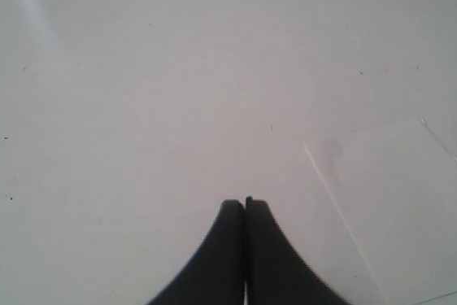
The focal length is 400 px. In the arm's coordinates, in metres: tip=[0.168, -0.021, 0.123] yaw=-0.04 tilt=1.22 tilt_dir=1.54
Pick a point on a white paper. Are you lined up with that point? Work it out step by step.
White paper: pixel (423, 225)
Where the gripper would land if it went straight down: below the image
Error right in the image: about 0.118 m
Error up in the image: about 0.088 m
Image right, in the arm's axes = (cos(yaw), sin(yaw)) = (cos(-0.04), sin(-0.04)) = (0.999, -0.040)
Image up, in the arm's axes = (-sin(yaw), cos(yaw)) = (0.040, 0.999)
Move = error right * image right + error up * image up = 0.118 * (0.999, -0.040) + 0.088 * (0.040, 0.999) = (0.121, 0.083) m
Target = tip + move = (0.168, -0.021) + (0.121, 0.083) = (0.289, 0.062) m
Distance to move = sqrt(0.121^2 + 0.083^2) = 0.147 m
Lined up (within 0.02 m)? 0.147 >= 0.02, so no
